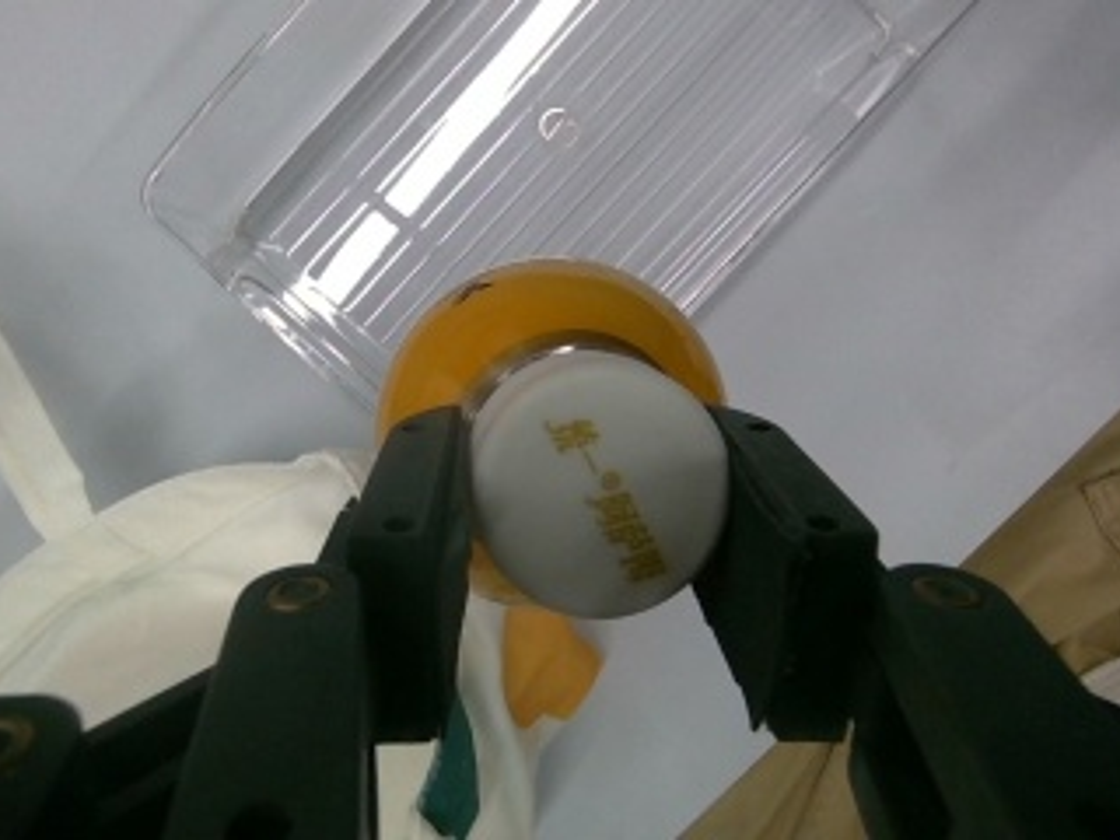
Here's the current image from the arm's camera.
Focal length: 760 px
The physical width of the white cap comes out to 30 millimeters.
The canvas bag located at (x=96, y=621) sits 299 millimeters from the camera.
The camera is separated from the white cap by 90 millimeters.
